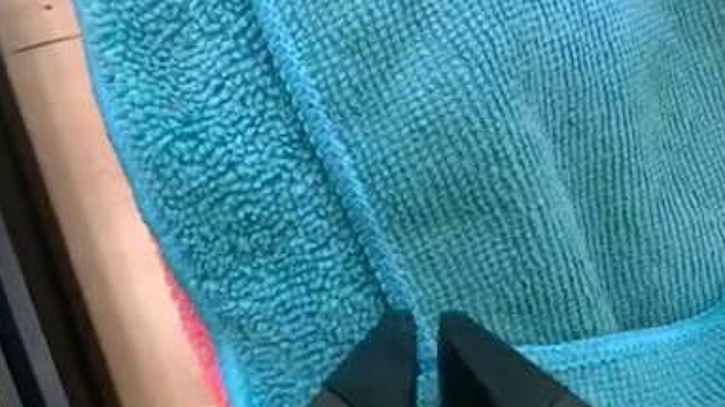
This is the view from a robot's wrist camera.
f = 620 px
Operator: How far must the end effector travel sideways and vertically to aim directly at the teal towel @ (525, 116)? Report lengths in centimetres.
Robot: 1.9 cm to the right / 3.6 cm up
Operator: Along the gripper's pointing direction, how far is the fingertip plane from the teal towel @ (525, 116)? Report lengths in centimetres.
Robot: roughly 2.5 cm
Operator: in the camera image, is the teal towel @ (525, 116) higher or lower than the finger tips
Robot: higher
